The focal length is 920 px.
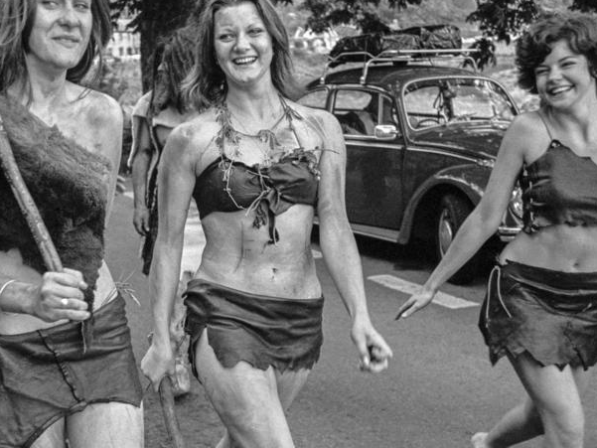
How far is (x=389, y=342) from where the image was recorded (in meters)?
6.31

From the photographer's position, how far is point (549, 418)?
129 inches

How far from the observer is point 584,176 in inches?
133

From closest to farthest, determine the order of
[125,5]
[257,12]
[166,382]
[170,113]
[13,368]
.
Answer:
[13,368], [257,12], [166,382], [170,113], [125,5]

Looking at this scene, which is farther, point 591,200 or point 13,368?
point 591,200

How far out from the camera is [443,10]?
15.8 meters

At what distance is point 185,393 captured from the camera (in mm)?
5297

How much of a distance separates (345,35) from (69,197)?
14666 mm

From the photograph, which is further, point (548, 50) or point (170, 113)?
point (170, 113)

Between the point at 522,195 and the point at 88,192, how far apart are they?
6.00 ft

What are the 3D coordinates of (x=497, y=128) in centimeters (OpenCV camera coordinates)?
(183, -88, 884)

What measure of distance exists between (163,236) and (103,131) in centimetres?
68

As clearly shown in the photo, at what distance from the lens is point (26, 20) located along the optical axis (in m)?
2.34

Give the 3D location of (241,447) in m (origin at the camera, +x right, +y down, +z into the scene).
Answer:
(-0.18, 0.70, 2.86)

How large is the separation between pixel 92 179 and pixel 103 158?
11cm

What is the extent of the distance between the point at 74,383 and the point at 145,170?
320 centimetres

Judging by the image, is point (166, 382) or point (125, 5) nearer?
point (166, 382)

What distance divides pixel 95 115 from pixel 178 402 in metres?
3.09

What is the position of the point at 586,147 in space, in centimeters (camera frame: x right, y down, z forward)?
(101, -27, 341)

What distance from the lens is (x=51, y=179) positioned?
2.21 m

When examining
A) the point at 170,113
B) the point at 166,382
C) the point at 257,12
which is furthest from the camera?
the point at 170,113

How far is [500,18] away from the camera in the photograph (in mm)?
12984

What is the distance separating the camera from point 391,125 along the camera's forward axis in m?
9.01
